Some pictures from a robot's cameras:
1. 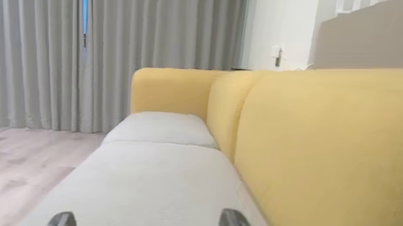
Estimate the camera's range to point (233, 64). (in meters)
3.62
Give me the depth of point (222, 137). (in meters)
1.75
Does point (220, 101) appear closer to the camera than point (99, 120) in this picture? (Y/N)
Y
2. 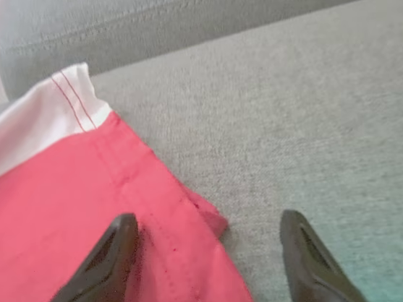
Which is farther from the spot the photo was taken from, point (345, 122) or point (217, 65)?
point (217, 65)
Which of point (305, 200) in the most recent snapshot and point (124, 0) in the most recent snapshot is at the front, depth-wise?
point (305, 200) in the most recent snapshot
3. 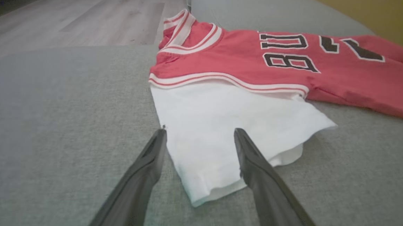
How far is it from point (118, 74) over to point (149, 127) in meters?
0.10
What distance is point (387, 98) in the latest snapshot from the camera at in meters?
0.16
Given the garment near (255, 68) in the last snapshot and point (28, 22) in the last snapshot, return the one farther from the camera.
point (28, 22) in the last snapshot
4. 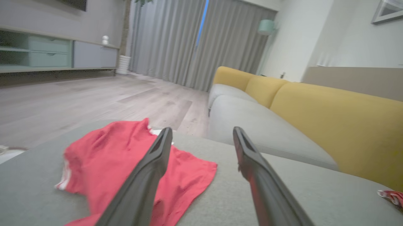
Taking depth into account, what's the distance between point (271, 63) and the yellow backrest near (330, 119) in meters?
2.22
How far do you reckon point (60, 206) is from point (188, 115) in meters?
1.61
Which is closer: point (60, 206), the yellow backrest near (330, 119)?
point (60, 206)
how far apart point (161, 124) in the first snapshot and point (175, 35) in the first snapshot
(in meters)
1.68
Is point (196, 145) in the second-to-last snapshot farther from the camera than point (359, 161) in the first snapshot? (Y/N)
N
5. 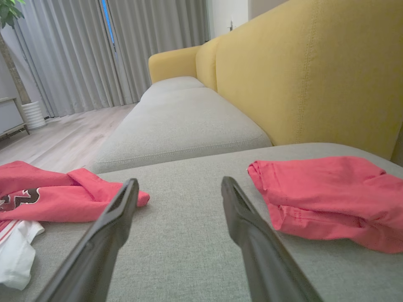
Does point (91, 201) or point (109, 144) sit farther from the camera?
point (109, 144)
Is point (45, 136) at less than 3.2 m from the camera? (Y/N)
Y
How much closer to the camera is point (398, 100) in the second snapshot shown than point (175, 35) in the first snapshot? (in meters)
3.41
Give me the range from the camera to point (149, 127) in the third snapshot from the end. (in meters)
0.14
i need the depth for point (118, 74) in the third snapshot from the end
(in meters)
0.20
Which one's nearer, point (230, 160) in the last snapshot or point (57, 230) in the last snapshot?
point (57, 230) in the last snapshot
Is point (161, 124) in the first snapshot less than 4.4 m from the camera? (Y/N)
Y
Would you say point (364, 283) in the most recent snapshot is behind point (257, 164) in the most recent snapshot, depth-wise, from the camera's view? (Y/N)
N
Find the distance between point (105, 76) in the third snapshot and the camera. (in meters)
0.20
